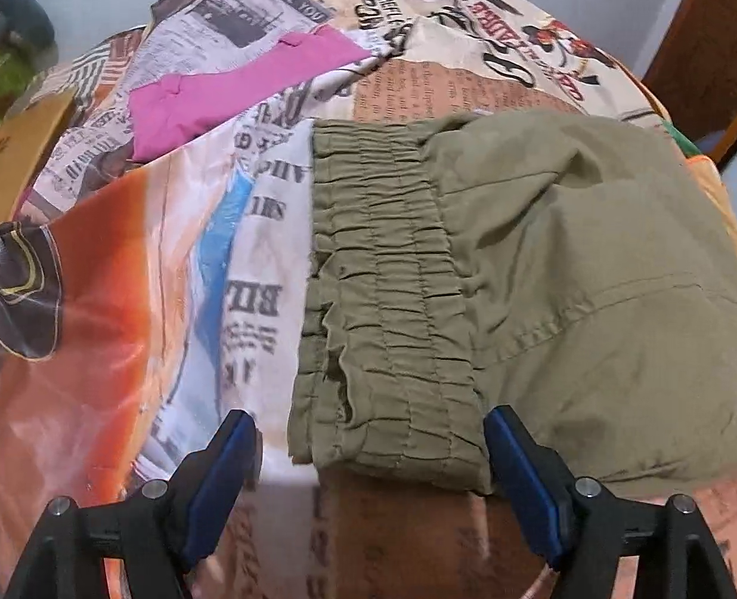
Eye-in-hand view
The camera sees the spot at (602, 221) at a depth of 135 millimeters.
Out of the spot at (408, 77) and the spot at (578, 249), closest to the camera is the spot at (578, 249).
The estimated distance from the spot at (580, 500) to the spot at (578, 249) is 99 millimeters.
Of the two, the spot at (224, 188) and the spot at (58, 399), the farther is the spot at (224, 188).
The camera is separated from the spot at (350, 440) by 101 millimeters.
